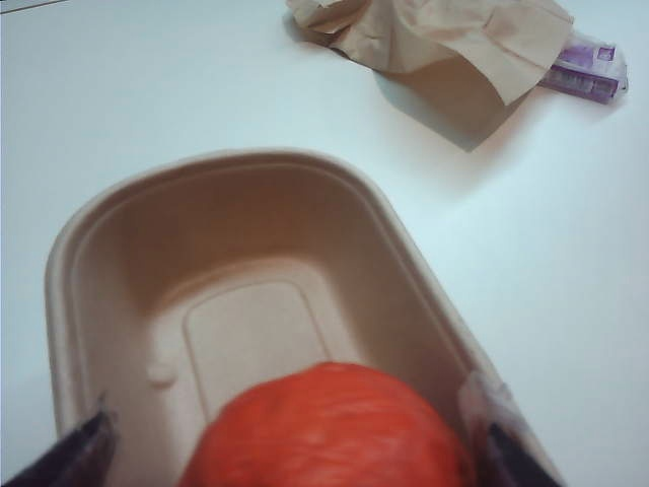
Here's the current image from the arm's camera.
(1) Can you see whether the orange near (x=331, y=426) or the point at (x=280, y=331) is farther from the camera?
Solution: the point at (x=280, y=331)
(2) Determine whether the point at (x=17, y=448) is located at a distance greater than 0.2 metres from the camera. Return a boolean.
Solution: false
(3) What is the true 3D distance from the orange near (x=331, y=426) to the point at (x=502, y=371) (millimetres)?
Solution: 116 millimetres
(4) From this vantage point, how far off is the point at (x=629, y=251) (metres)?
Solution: 0.229 metres
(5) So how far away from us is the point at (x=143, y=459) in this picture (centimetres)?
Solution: 13.5 centimetres
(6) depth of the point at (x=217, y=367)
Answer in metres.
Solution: 0.173 metres
